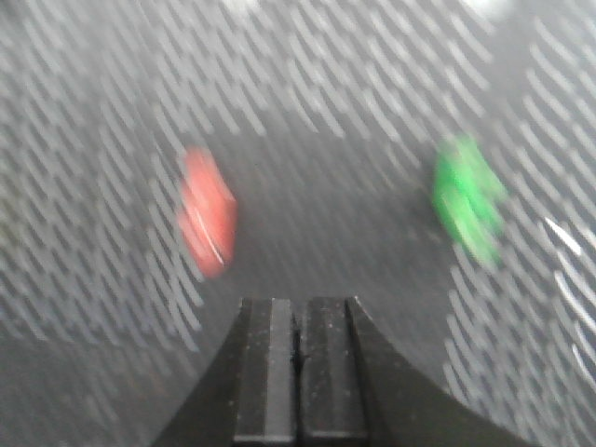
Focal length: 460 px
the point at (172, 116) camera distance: 293 millimeters
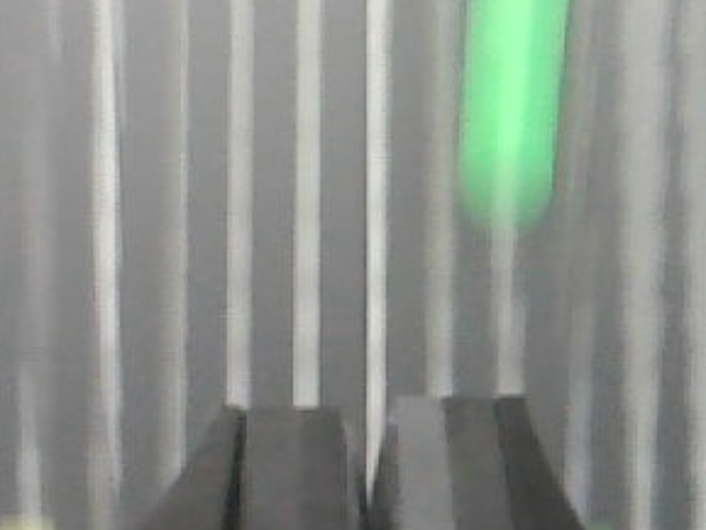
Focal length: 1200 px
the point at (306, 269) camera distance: 292 millimeters
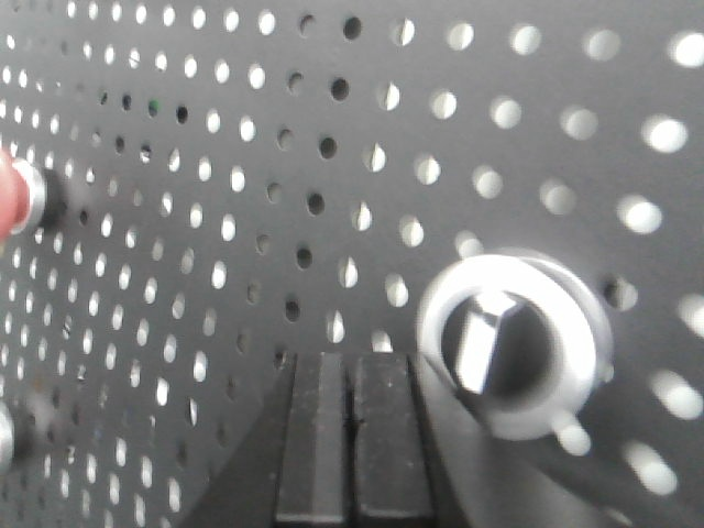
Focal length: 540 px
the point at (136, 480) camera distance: 211 millimeters
